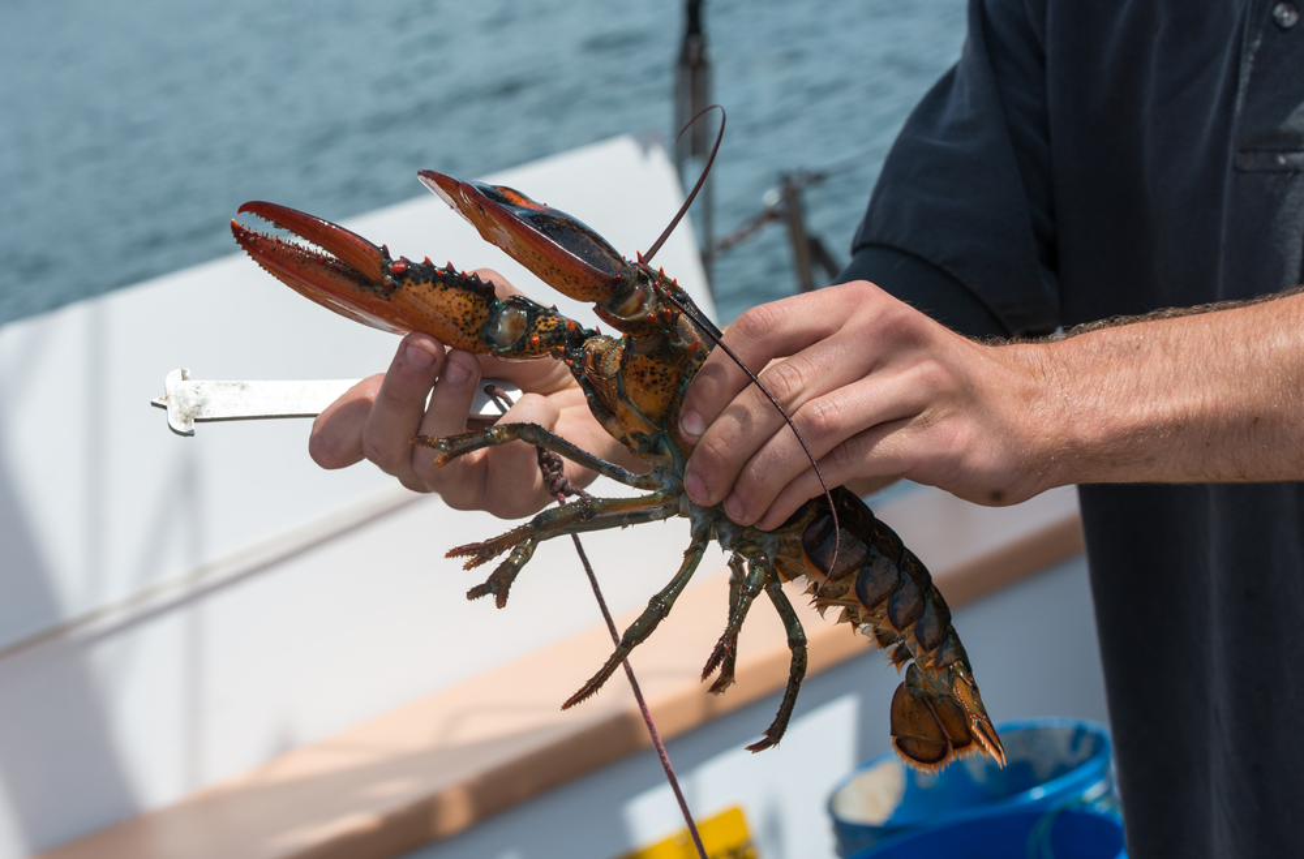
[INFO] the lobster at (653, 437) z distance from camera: 59 cm
